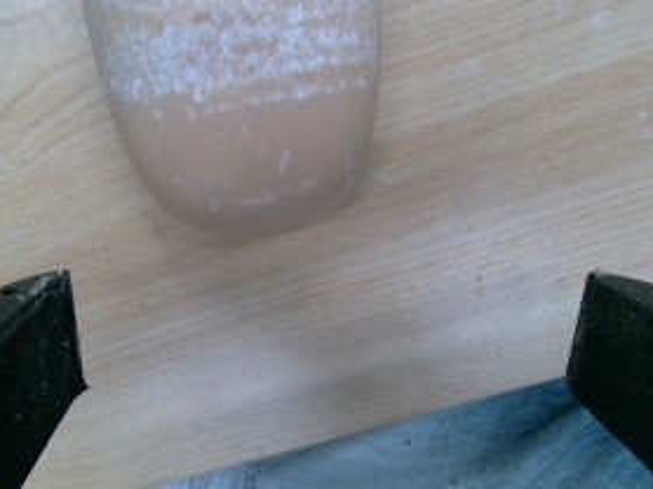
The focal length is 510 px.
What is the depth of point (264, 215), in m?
0.11
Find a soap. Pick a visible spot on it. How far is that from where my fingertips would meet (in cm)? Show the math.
Where the fingertips would meet: at (313, 316), depth ≈ 11.4 cm
Soap: at (243, 111), depth ≈ 9.6 cm
Ahead = object depth - fingertip depth = 9.6 - 11.4 = -1.8 cm
Right of the fingertips ≈ -1.5 cm
Down from the fingertips ≈ -3.9 cm
Straight-line distance = √(ahead² + right² + down²) = √((-1.8)² + (-1.5)² + (-3.9)²) = 4.5 cm
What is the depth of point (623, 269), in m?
0.13
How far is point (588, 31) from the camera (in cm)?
11.4
